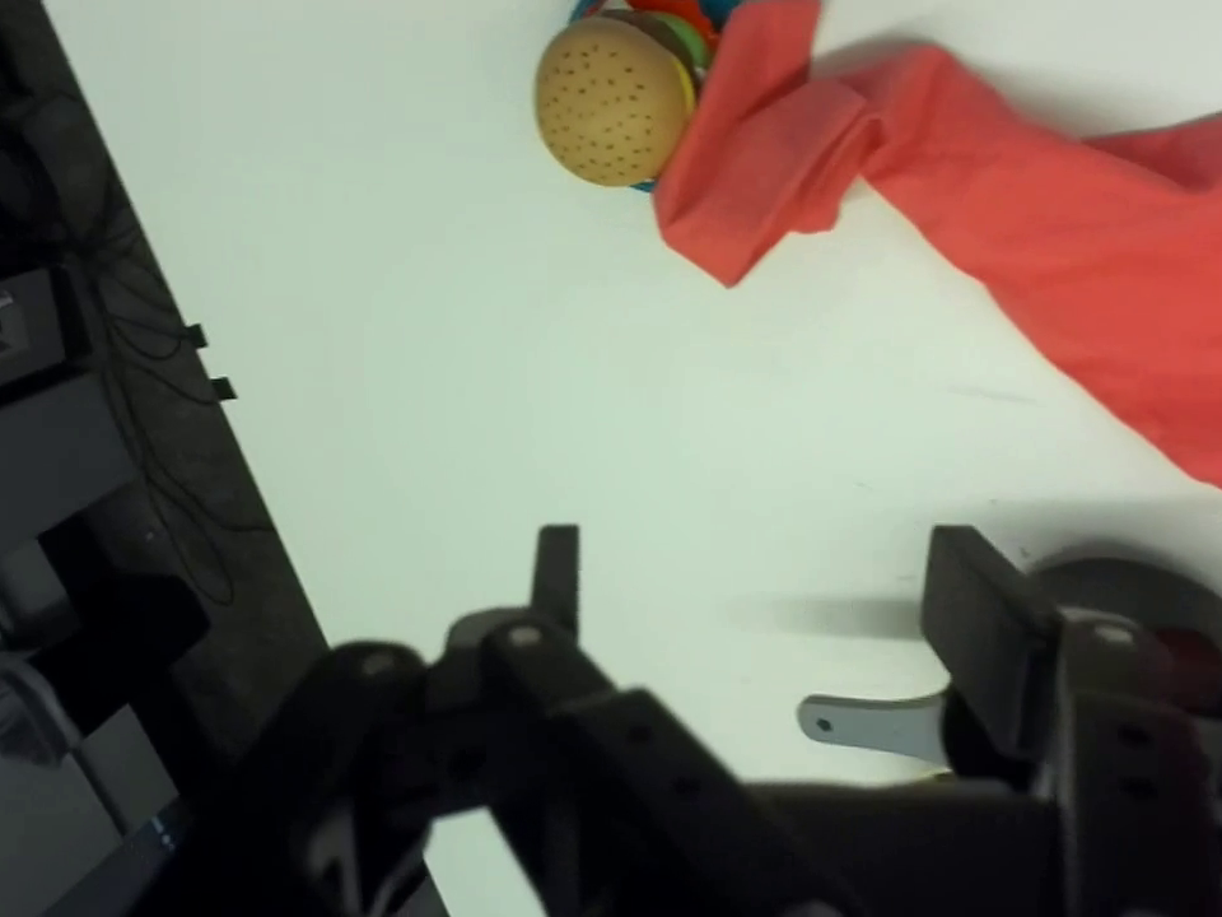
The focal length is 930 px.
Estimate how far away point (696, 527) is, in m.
0.53
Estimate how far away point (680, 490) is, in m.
0.53
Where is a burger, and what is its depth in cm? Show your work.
Location: (607, 102)
Edges: (537, 70), (690, 115)
Span in pixels = sqrt((690 - 537)^2 + (115 - 70)^2) = 159 px
Physical span: about 6.6 cm
Depth = focal length * physical span / span in pixels = 930 * 6.6 / 159 = 38.6 cm
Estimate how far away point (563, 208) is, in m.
0.48
